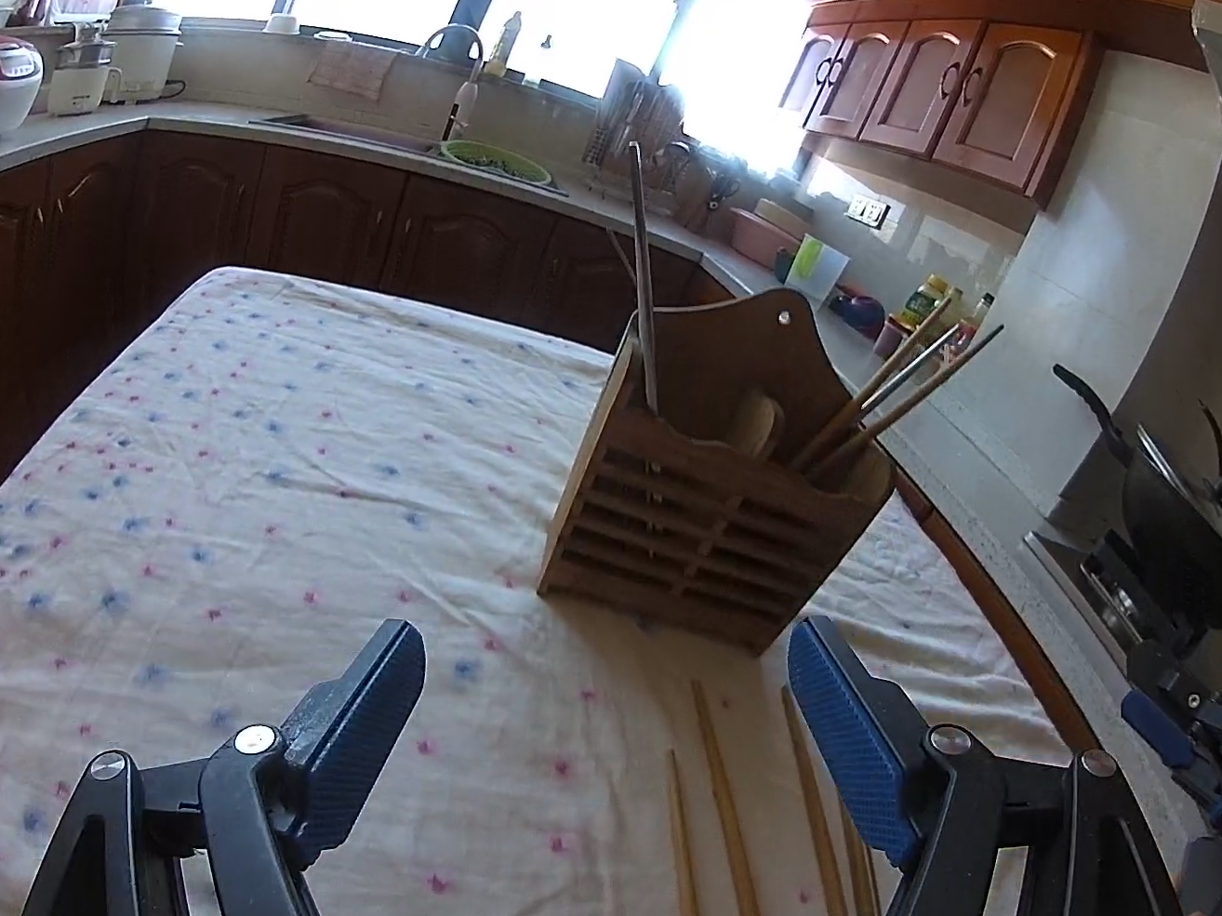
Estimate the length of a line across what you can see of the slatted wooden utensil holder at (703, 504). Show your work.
Physical span ≈ 19.0 cm
Edge pixels: (679, 625), (798, 294)
Span in pixels = √((798 - 679)² + (625 - 294)²) = 352 px
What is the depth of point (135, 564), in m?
0.198
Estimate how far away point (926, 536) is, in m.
0.571
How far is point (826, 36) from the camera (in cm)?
133.9
